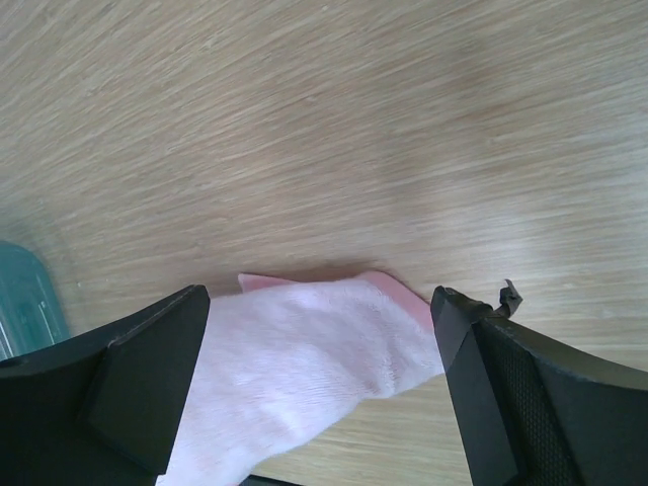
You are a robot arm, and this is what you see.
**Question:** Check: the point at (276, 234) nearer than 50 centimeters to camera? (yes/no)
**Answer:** yes

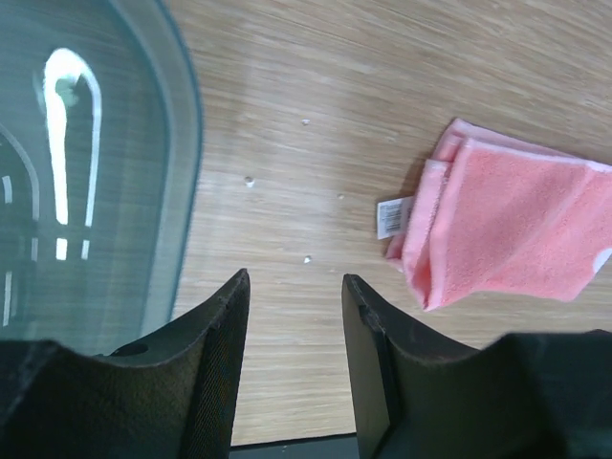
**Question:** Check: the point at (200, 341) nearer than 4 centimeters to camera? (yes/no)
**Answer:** no

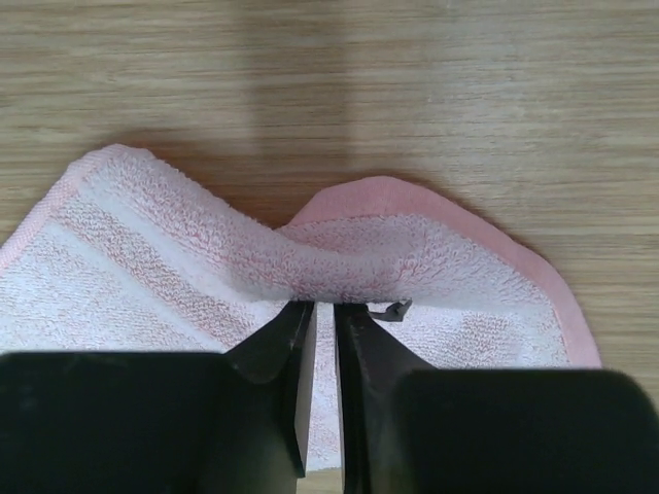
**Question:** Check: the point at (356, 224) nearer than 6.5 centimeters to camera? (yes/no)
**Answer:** no

